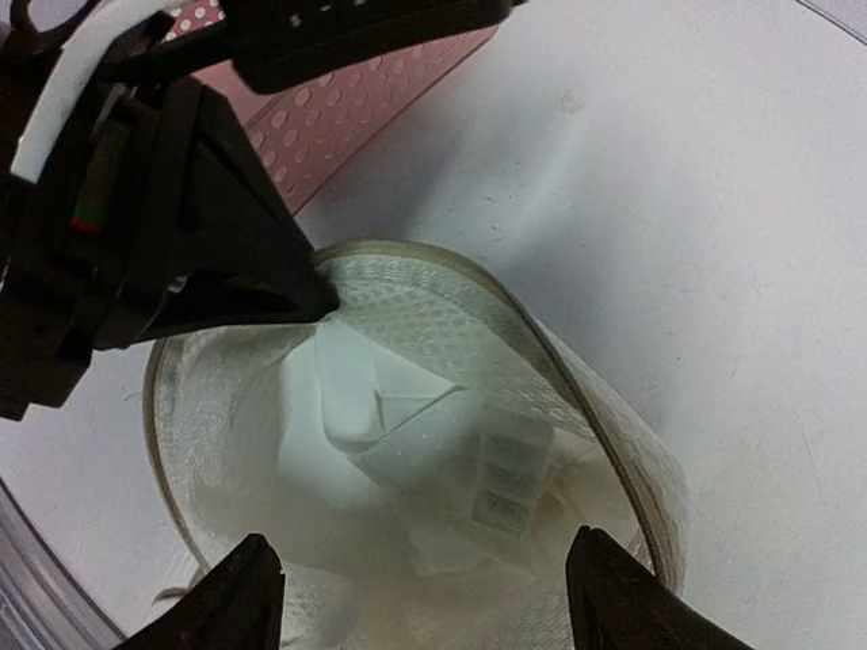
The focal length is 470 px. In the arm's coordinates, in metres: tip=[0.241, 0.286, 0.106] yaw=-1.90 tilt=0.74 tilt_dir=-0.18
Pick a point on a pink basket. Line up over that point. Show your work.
Pink basket: at (305, 129)
Spot straight below the gripper: (457, 510)
Offset right in the image ≈ -0.065 m
Offset up in the image ≈ 0.175 m
Image right, in the arm's axes = (cos(yaw), sin(yaw)) = (cos(-1.90), sin(-1.90)) = (-0.323, -0.946)
Image up, in the arm's axes = (-sin(yaw), cos(yaw)) = (0.946, -0.323)
Move = offset right × image right + offset up × image up = -0.065 × (-0.323, -0.946) + 0.175 × (0.946, -0.323) = (0.187, 0.005) m
Target = tip + move = (0.241, 0.286) + (0.187, 0.005) = (0.428, 0.291) m
Length of the move = √(0.187² + 0.005²) = 0.187 m
Lined up before moving (within 0.02 m)? 0.187 ≥ 0.02, so no
